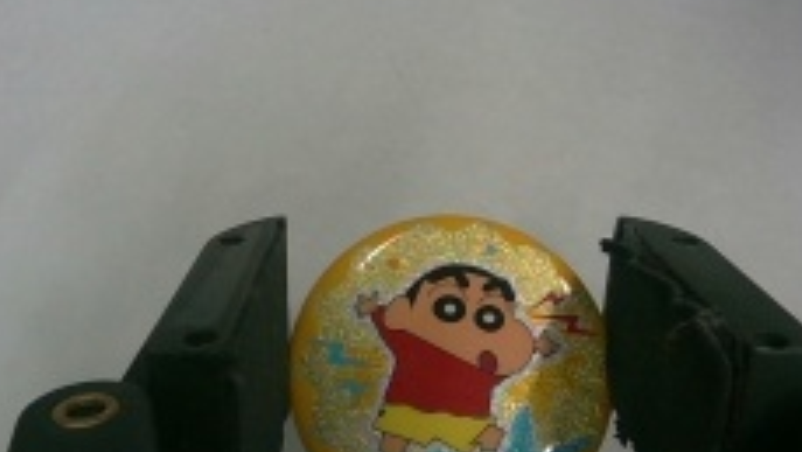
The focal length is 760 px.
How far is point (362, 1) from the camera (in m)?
0.16
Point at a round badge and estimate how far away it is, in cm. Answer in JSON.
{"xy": [446, 345], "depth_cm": 8.9}
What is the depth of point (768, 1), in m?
0.16
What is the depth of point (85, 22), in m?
0.16
